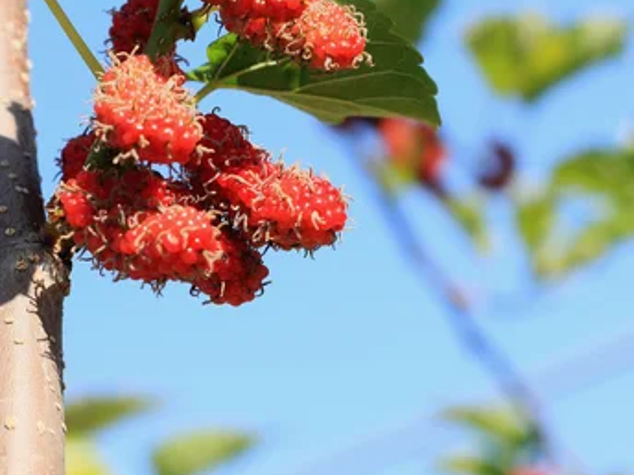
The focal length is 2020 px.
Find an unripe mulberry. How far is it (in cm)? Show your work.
Location: (308, 34)
Edge pixels: (222, 21), (365, 39)
Apparent span = √((365 - 222)² + (39 - 21)²) = 144 px
True span ≈ 1.9 cm
Depth = focal length × true span / apparent span = 2020 × 1.9 / 144 = 26.7 cm
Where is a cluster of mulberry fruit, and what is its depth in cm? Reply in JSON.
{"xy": [194, 157], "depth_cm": 25.9}
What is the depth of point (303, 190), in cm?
25.5
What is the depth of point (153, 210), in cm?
24.7
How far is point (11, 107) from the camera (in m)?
0.288
